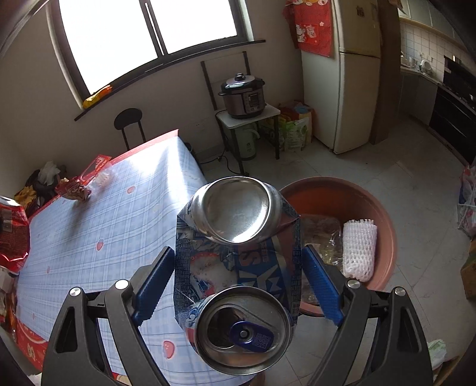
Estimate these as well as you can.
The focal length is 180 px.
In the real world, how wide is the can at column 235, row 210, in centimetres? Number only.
5.4
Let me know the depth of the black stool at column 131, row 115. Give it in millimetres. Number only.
945
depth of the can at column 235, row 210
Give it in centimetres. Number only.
10.7
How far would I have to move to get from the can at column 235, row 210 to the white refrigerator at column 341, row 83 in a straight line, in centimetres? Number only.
128.6
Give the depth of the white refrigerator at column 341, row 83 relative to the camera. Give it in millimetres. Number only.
888
